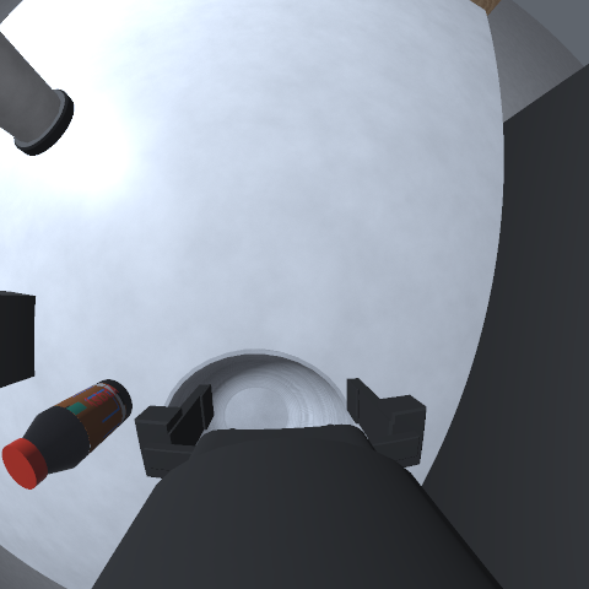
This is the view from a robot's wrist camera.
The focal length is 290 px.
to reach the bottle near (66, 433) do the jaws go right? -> nope
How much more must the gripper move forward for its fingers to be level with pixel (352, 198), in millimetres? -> approx. 100 millimetres
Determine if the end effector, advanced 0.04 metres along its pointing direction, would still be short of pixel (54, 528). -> yep
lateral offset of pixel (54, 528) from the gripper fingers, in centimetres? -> 31.6 centimetres to the left
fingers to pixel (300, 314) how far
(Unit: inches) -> approx. 4.2 inches
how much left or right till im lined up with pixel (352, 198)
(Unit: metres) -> 0.072 metres to the right
